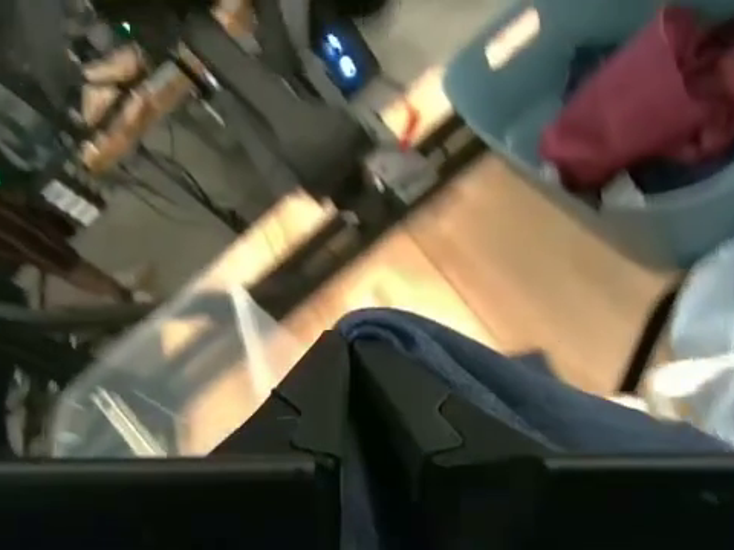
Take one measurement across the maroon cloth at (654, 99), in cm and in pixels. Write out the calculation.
Real size ≈ 9.5 cm
Opposite edges: (614, 56), (710, 157)
Size in the image = √((710 − 614)² + (157 − 56)²) = 139 px
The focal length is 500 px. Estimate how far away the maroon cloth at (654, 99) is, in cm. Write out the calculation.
Distance from the camera = focal length × real size / size in the image = 500 × 9.5 / 139 = 34.2 cm
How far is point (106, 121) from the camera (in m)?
1.55
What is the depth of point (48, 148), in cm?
168.4
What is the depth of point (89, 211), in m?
1.69
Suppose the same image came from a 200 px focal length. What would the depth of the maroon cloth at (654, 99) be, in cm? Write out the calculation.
Distance from the camera = focal length × real size / size in the image = 200 × 9.5 / 139 = 13.7 cm
